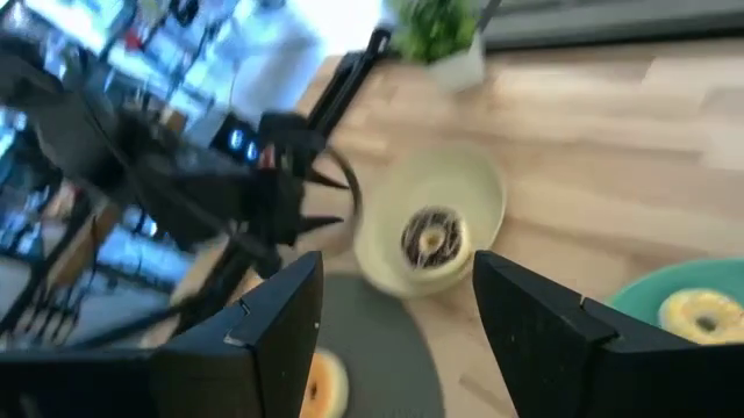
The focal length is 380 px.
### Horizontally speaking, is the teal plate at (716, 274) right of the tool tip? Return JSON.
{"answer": true}

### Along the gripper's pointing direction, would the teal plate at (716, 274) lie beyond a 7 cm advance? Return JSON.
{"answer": true}

